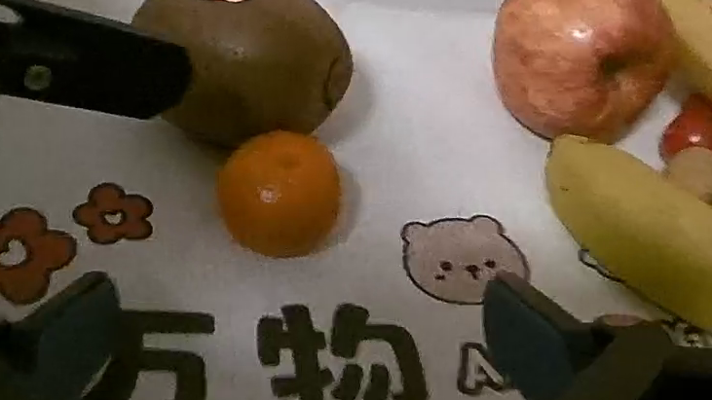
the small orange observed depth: 184 mm.
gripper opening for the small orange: 34 mm.
